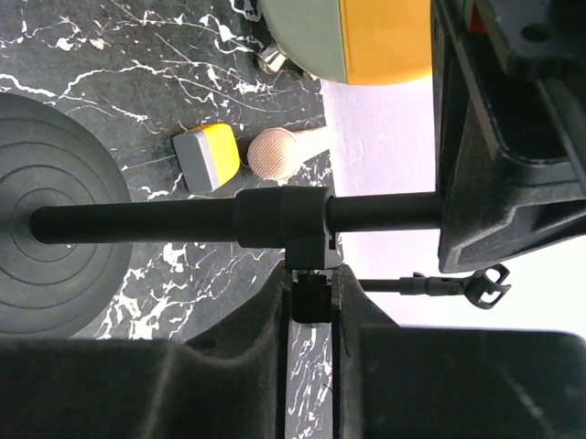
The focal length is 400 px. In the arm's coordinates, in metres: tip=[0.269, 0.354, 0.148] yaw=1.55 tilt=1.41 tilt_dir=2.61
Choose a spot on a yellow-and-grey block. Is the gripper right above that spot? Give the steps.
Yellow-and-grey block: pixel (204, 145)
Where the gripper would land: (55, 276)
Error right in the picture ≈ 0.081 m
Error up in the picture ≈ 0.091 m
Picture right, in the arm's axes = (cos(yaw), sin(yaw)) = (cos(1.55), sin(1.55)) = (0.021, 1.000)
Picture up, in the arm's axes = (-sin(yaw), cos(yaw)) = (-1.000, 0.021)
Move = error right × picture right + error up × picture up = 0.081 × (0.021, 1.000) + 0.091 × (-1.000, 0.021) = (-0.089, 0.083) m
Goal = tip + move = (0.269, 0.354) + (-0.089, 0.083) = (0.180, 0.437) m
Distance to move = √((-0.089)² + 0.083²) = 0.122 m
Lined up (within 0.02 m)? 0.122 ≥ 0.02, so no
